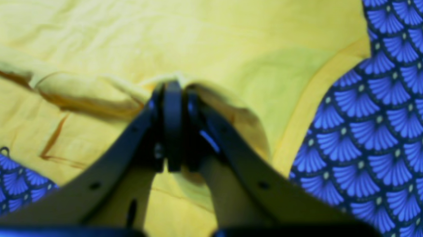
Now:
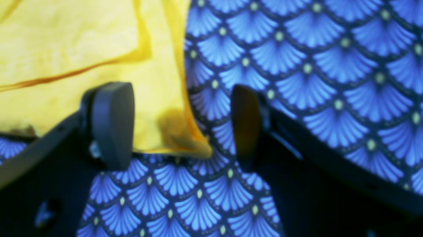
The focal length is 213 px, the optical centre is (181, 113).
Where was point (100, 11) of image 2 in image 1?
hidden
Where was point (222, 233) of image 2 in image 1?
out of view
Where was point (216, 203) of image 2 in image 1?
out of view
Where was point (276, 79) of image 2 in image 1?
hidden
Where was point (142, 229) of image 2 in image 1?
out of view
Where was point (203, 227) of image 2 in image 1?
out of view
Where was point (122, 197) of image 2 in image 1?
out of view
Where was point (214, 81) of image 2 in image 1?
hidden
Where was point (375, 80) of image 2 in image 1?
out of view
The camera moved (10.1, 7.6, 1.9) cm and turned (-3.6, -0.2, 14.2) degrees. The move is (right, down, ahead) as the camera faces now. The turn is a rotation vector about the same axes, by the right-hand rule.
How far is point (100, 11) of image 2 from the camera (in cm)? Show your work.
Same point in image 1: hidden, so can't triangulate
Estimated depth ≈ 16.0 cm
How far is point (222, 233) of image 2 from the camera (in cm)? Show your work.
Same point in image 1: out of view, so can't triangulate
Estimated depth ≈ 15.3 cm
